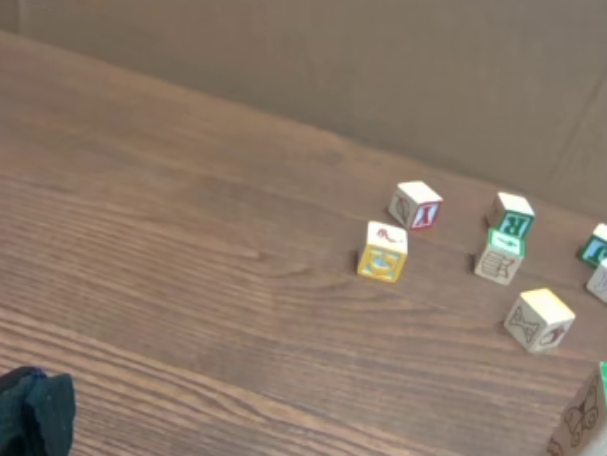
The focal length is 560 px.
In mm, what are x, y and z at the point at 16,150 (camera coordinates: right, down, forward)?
(-225, -61, 445)

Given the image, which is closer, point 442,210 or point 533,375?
point 533,375

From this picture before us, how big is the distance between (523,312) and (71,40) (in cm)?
58.9

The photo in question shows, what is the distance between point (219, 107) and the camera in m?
0.609

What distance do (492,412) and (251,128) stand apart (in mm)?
369

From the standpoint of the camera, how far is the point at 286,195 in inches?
19.14

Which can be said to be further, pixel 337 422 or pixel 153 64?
pixel 153 64

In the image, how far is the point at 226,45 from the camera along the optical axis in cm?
61.9

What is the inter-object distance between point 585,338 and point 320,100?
364 millimetres

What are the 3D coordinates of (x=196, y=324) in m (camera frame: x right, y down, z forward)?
(-0.063, 0.057, 0.336)

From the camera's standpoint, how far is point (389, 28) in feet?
1.841

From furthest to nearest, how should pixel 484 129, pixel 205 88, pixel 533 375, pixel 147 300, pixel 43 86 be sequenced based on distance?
pixel 205 88 > pixel 484 129 > pixel 43 86 > pixel 533 375 > pixel 147 300

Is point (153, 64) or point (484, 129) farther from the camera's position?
point (153, 64)

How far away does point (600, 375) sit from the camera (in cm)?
19.4

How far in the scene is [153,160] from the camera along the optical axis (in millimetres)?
482

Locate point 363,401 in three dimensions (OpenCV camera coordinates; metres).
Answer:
(0.034, 0.097, 0.316)

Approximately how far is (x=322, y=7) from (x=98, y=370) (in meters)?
0.427

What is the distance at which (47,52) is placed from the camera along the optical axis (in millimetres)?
624

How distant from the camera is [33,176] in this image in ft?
1.380

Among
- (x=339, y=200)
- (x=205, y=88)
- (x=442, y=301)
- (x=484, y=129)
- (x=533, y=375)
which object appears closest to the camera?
(x=533, y=375)

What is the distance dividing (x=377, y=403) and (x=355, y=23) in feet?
1.311

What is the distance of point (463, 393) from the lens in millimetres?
338

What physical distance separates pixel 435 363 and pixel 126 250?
21.5 centimetres
